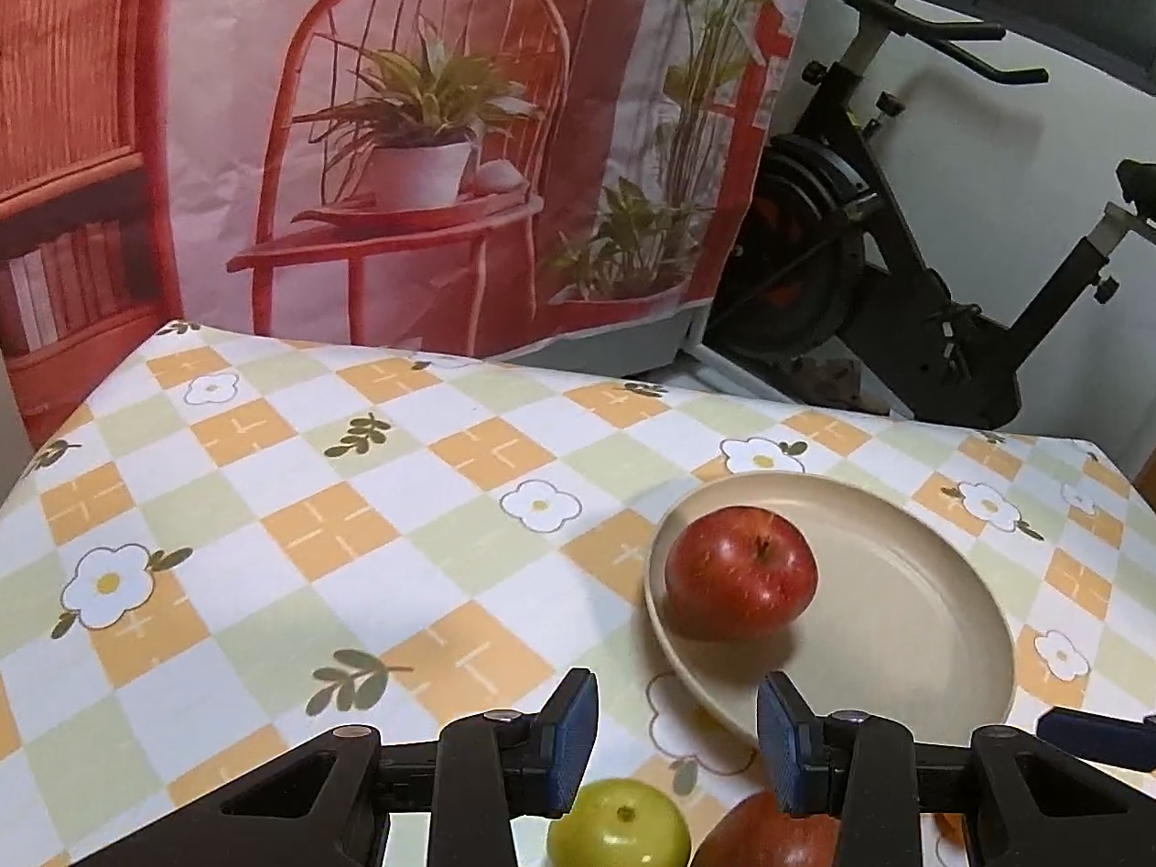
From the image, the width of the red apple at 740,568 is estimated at 7.0 centimetres.
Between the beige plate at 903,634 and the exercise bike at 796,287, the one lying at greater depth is the exercise bike.
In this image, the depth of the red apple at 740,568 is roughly 28.6 centimetres.
